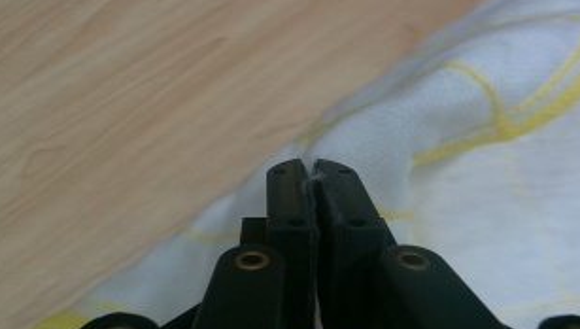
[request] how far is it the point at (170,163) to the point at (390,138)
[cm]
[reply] Straight line: 9 cm.
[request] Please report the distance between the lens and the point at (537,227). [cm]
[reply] 15 cm from the camera.
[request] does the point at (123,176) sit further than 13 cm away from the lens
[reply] yes
